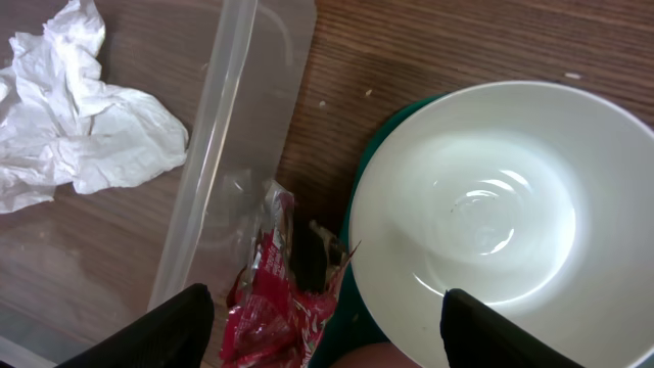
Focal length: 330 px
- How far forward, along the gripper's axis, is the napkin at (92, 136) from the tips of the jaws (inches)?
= 4.9
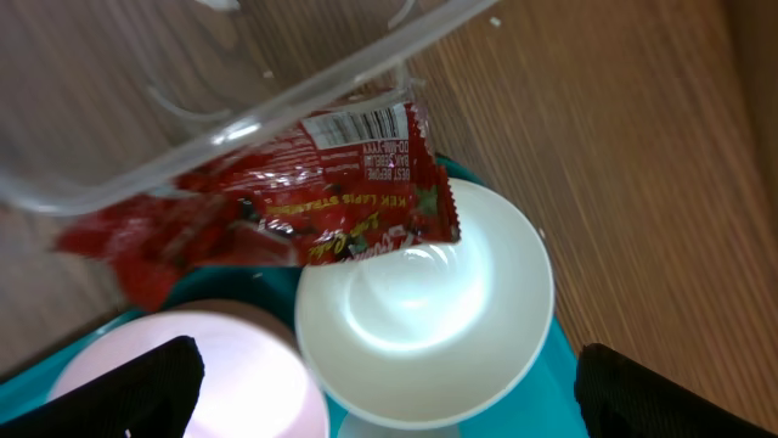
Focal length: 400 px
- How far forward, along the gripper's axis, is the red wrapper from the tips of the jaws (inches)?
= 2.6
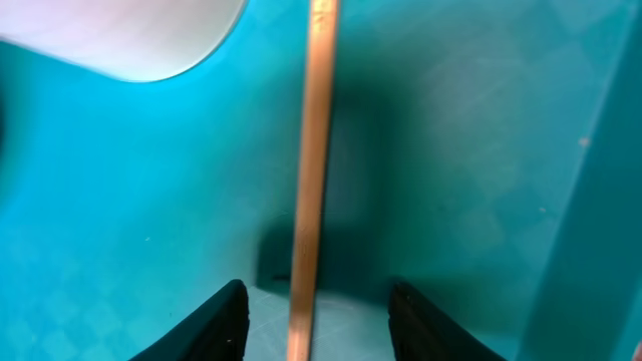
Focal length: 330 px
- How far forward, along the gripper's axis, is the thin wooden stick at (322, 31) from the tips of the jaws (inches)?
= 1.1
